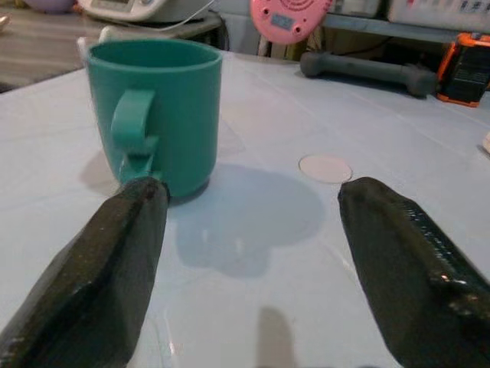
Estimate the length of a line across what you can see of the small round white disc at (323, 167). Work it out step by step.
Physical size ≈ 4.9 cm
Endpoints: (298, 165), (351, 171)
Size in the image = √((351 - 298)² + (171 - 165)²) = 53 px
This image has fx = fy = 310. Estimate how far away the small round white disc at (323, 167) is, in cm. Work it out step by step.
Depth = focal length × physical size / size in the image = 310 × 4.9 / 53 = 28.7 cm
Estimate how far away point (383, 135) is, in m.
0.346
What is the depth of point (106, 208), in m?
0.073
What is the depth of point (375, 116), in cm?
38.9
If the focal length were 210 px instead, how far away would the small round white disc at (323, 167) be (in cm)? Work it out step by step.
Depth = focal length × physical size / size in the image = 210 × 4.9 / 53 = 19.4 cm
